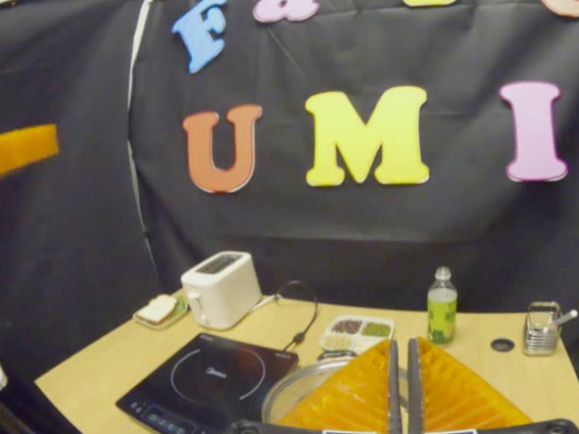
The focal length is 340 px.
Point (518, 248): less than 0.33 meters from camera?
Nope.
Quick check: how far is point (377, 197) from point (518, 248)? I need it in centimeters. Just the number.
41.6
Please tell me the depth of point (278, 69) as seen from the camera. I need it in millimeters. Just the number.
913
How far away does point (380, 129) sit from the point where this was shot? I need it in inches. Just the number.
32.1
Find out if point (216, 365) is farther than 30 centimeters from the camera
Yep.
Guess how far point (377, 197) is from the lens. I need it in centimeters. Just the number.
84.9
